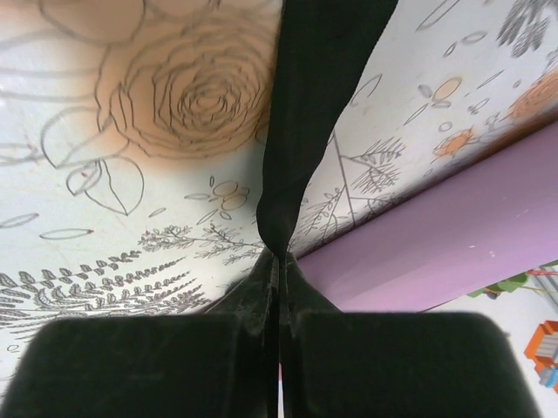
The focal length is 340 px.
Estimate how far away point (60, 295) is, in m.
0.13
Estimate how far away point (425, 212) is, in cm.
16.6
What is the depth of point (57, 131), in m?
0.07
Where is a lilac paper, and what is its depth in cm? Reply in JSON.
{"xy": [483, 226], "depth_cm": 15.2}
